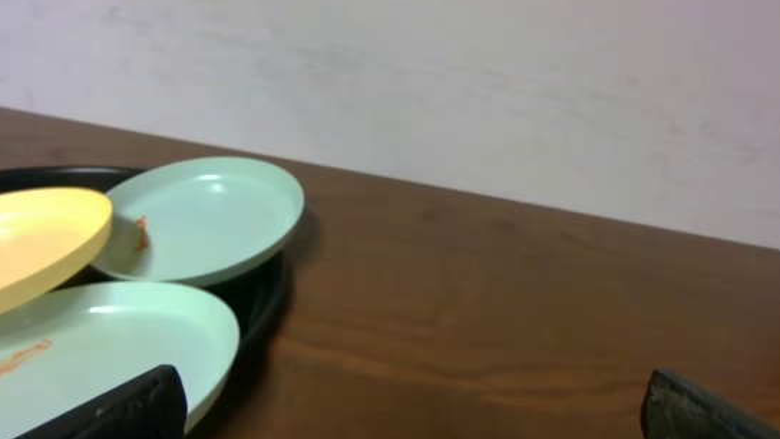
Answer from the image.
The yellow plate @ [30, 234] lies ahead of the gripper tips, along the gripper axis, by 0.258m.
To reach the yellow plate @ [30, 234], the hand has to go left.
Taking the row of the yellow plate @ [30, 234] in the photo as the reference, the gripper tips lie below it.
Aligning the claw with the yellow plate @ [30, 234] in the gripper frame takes 0.299m to the left and 0.076m down.
